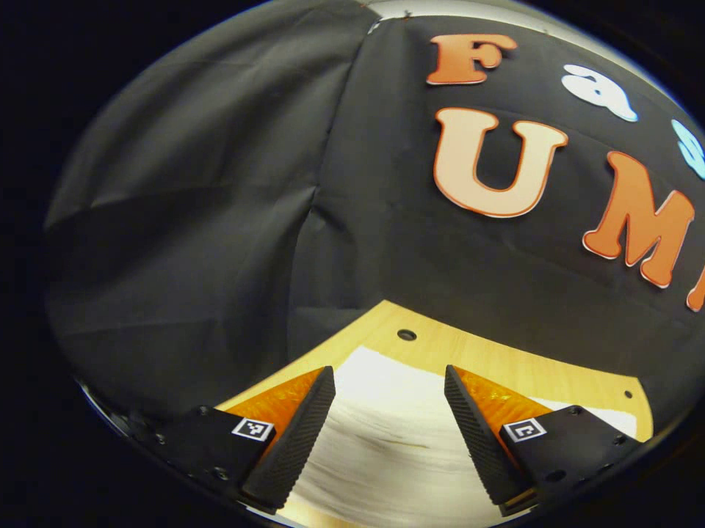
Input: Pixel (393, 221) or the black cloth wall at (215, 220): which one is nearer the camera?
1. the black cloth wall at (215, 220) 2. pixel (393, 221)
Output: 1.
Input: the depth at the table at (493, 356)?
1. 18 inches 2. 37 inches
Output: 1.
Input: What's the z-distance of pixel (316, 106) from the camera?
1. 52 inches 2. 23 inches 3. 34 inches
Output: 2.
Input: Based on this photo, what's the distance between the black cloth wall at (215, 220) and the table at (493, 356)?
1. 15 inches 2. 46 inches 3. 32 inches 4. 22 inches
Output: 3.
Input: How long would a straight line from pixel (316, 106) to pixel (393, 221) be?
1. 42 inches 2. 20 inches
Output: 2.
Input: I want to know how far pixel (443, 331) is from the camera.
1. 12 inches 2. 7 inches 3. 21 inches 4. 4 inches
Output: 3.
